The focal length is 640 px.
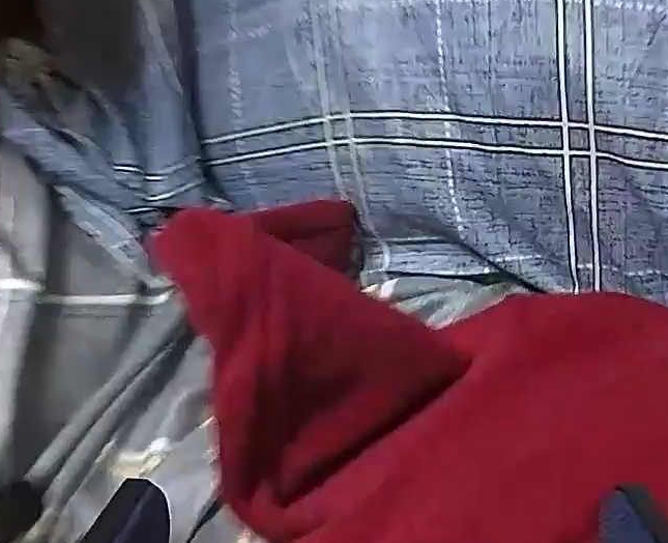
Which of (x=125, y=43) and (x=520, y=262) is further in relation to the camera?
(x=125, y=43)

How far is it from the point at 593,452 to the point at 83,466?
0.289 metres

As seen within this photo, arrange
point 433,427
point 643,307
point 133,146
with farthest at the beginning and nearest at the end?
point 133,146, point 643,307, point 433,427

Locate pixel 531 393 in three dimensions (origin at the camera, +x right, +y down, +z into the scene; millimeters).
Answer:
(91, 56, 282)

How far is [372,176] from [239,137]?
10.5cm

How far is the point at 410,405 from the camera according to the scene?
0.288 metres

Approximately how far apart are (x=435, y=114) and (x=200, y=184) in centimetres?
17.7

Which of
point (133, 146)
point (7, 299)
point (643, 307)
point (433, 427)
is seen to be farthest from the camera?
point (133, 146)

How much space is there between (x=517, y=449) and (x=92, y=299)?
1.006 ft

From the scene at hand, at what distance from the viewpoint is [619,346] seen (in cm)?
30.9

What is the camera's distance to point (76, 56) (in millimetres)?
491

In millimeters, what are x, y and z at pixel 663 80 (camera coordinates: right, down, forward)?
(185, -111, 316)

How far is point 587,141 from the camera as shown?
346mm

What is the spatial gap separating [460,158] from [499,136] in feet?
0.093

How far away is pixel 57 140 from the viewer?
0.451m

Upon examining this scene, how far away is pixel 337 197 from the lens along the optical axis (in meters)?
0.429

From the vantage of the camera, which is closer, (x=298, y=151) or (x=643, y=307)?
(x=643, y=307)

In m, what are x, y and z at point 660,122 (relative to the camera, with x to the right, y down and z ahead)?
(0.185, -0.087, 0.324)

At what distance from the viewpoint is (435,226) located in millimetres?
408

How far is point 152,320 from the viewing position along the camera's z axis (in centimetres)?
44.2

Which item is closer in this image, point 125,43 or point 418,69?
point 418,69

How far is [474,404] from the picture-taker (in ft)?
0.929

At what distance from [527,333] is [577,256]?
8.5cm
